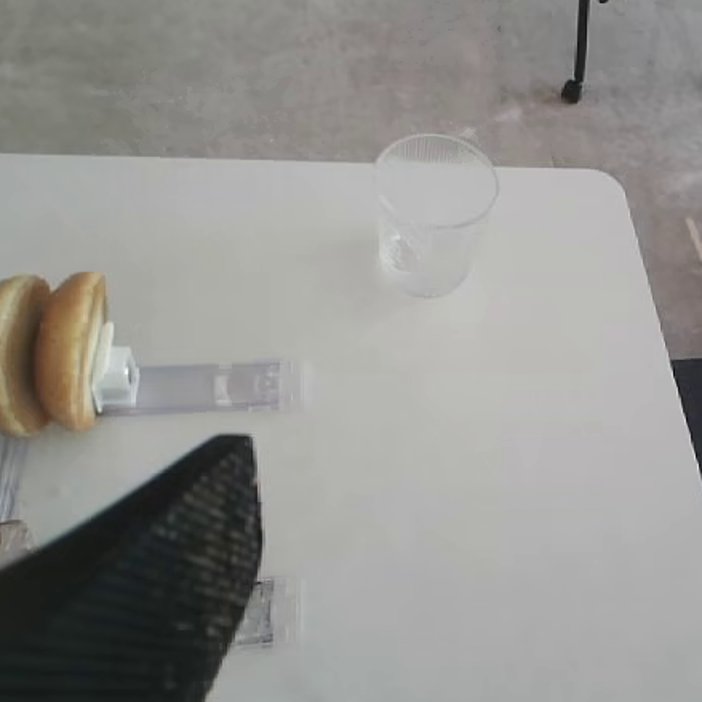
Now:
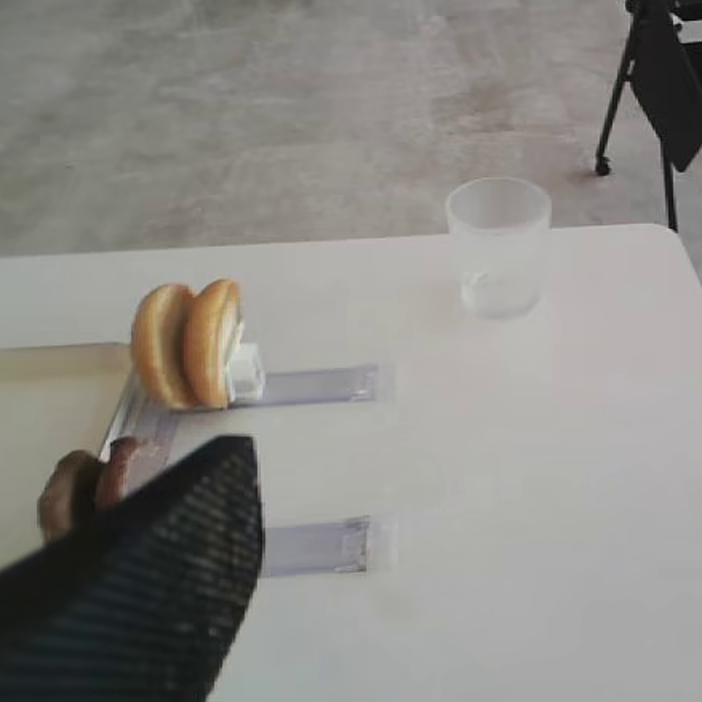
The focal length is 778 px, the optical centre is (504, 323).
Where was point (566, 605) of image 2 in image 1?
[490, 683]
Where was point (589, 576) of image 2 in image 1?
[513, 648]
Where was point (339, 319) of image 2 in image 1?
[228, 286]
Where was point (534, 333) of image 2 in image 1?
[460, 322]
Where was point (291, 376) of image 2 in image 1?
[172, 371]
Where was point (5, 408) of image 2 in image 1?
out of view
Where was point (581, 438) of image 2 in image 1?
[509, 471]
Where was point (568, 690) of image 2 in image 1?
out of view
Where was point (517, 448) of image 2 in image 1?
[440, 482]
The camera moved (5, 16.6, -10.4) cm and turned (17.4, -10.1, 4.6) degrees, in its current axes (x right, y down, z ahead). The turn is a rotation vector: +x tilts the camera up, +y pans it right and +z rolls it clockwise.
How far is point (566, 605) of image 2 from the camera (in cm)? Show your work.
Match in image 1: (490, 683)
Lens distortion: small
Corrected for the turn = (490, 683) rotated by (-17.4, 10.1, -4.6) degrees = (689, 1034)
Disparity in y = 1034 - 605 = 429 px
Pixels from centre = 1034 - 323 = 711 px
Depth = (focal length * move down - pixels from centre * move ahead) / disparity = (778 * 16.6 - 711 * (-10.4)) / 429 = (12914.8 - (-7394.4)) / 429 = 20309.2 / 429 = 47.3 cm
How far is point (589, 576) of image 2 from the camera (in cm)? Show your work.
Match in image 1: (513, 648)
Lens distortion: small
Corrected for the turn = (513, 648) rotated by (-17.4, 10.1, -4.6) degrees = (713, 982)
Disparity in y = 982 - 576 = 406 px
Pixels from centre = 982 - 323 = 659 px
Depth = (focal length * move down - pixels from centre * move ahead) / disparity = (778 * 16.6 - 659 * (-10.4)) / 406 = (12914.8 - (-6853.6)) / 406 = 19768.4 / 406 = 48.7 cm
